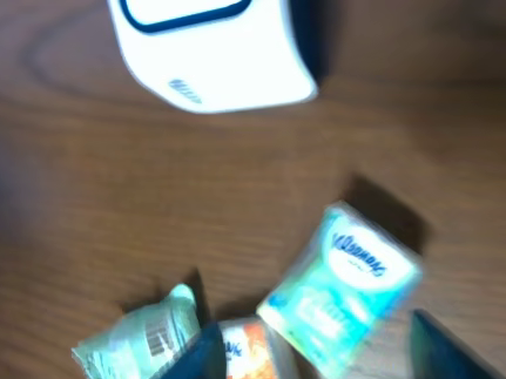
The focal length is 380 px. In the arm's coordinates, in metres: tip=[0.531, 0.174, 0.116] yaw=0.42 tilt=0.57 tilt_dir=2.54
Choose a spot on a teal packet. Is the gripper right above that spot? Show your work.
Teal packet: at (355, 273)
Spot straight below the gripper: (367, 293)
Gap right in the image ≈ -0.005 m
Gap up in the image ≈ 0.008 m
Image right, in the arm's axes = (cos(yaw), sin(yaw)) = (cos(0.42), sin(0.42)) = (0.913, 0.408)
Image up, in the arm's axes = (-sin(yaw), cos(yaw)) = (-0.408, 0.913)
Move = gap right × image right + gap up × image up = -0.005 × (0.913, 0.408) + 0.008 × (-0.408, 0.913) = (-0.008, 0.005) m
Goal = tip + move = (0.531, 0.174) + (-0.008, 0.005) = (0.523, 0.179) m
Length of the move = √((-0.008)² + 0.005²) = 0.009 m
Lined up (within 0.02 m)? 0.009 < 0.02, so yes
